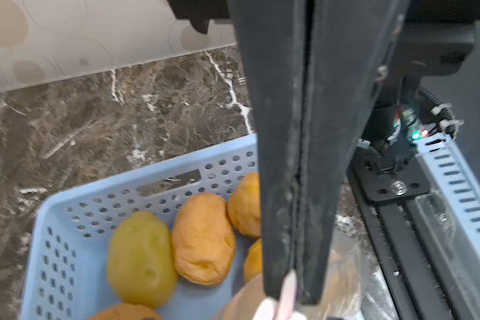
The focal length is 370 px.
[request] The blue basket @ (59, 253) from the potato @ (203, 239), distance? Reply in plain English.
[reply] The distance is about 147 millimeters.
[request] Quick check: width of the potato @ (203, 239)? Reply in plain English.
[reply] Looks like 62 millimeters.
